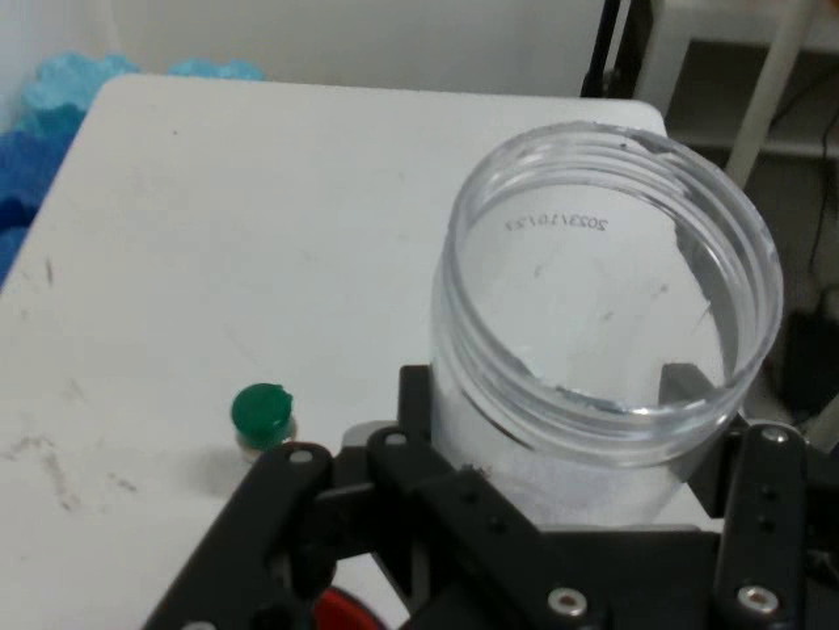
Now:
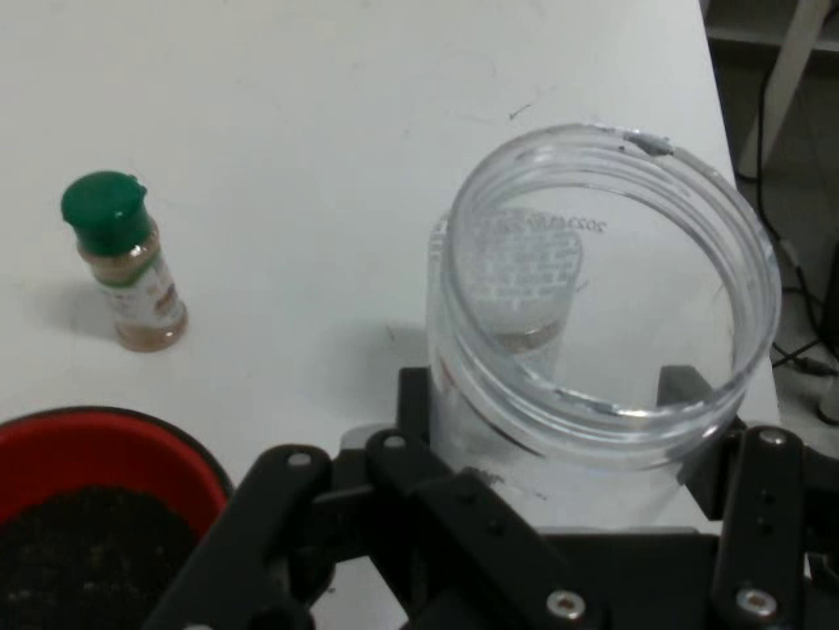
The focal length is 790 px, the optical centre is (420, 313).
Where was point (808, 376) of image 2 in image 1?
hidden
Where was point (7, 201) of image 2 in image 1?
[134, 377]
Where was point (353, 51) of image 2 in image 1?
[398, 224]
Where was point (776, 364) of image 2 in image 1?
hidden
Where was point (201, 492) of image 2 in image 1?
out of view
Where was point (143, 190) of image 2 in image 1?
[289, 397]
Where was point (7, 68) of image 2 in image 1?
[108, 251]
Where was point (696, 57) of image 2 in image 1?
hidden
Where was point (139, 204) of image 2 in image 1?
[288, 408]
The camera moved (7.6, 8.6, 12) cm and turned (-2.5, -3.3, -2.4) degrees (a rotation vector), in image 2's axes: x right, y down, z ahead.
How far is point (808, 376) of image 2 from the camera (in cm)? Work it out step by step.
Match in image 1: hidden, so can't triangulate
Estimated depth ≈ 109.7 cm
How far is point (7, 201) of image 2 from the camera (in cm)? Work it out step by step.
Match in image 1: (134, 377)
Lens distortion: small
Without the rotation = (134, 377) rotated by (2.5, 3.3, 2.4) degrees = (183, 331)
Parallax in x = 183 - 7 = 176 px
Pixels from centre = 183 - 420 = -237 px
Depth = (focal length × move right - pixels from centre × move ahead) / parallax = (790 × 7.6 - (-237) × 12) / 176 = (6004 - (-2844)) / 176 = 8848 / 176 = 50.3 cm
